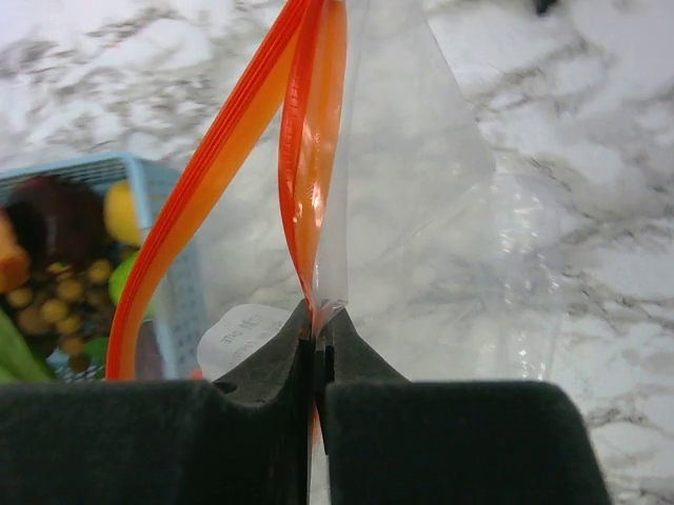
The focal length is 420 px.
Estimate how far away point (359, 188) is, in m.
0.38
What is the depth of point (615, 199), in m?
0.33
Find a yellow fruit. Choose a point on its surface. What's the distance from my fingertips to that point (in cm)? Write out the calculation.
Where the fingertips would meet: pixel (319, 305), depth ≈ 14.9 cm
Yellow fruit: pixel (120, 207), depth ≈ 36.6 cm
Ahead = object depth − fingertip depth = 36.6 − 14.9 = 21.7 cm
Right of the fingertips ≈ -18.8 cm
Down from the fingertips ≈ -6.0 cm
Straight-line distance = √(ahead² + right² + down²) = √(21.7² + (-18.8)² + (-6.0)²) = 29.3 cm
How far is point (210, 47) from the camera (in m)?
0.39
